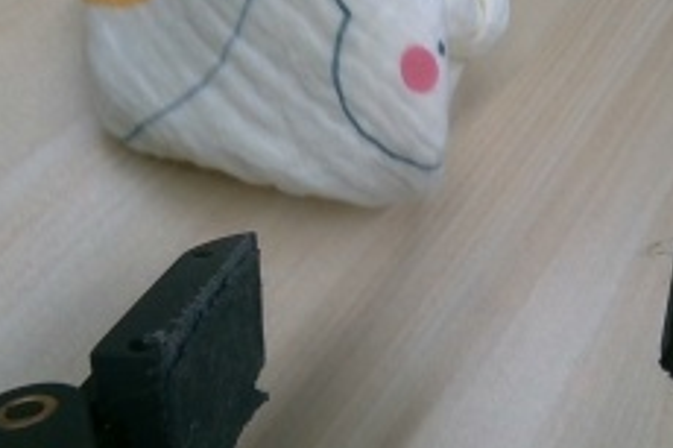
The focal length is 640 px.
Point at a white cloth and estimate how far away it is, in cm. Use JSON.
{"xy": [294, 4], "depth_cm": 11.5}
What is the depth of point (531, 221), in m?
0.168
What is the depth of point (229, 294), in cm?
8.4
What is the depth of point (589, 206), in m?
0.176
